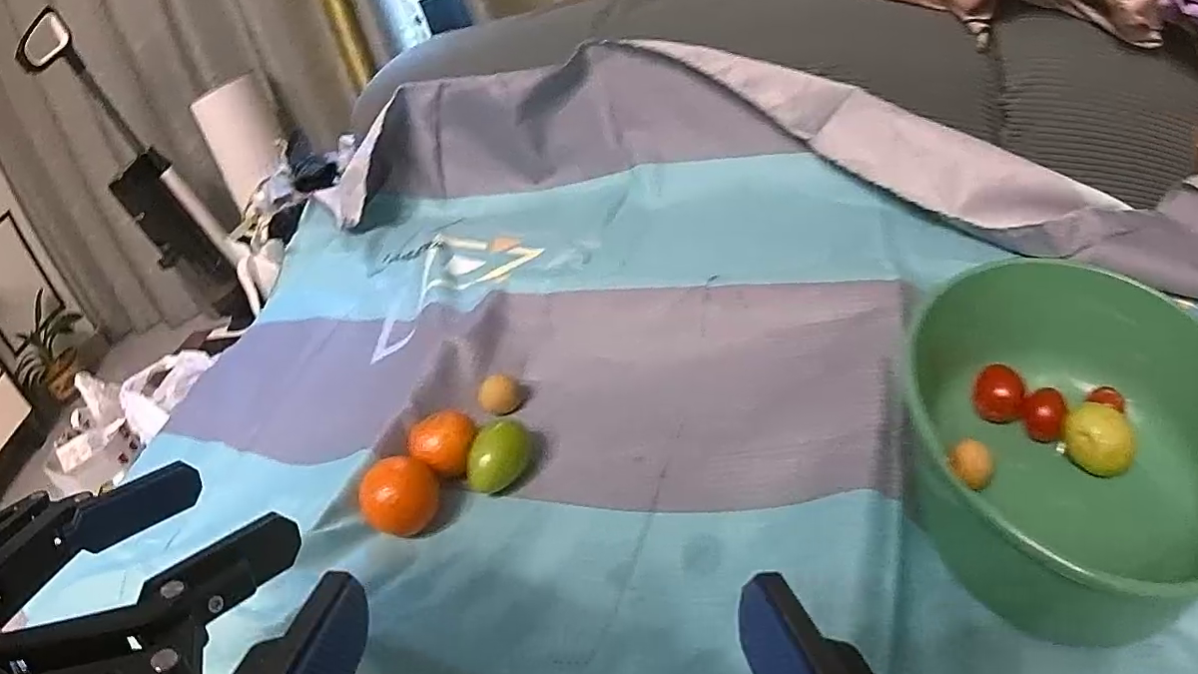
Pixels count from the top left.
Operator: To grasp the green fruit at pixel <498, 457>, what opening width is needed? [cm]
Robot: I'd estimate 3.4 centimetres.
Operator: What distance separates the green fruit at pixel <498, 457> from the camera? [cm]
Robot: It's roughly 33.4 centimetres from the lens.
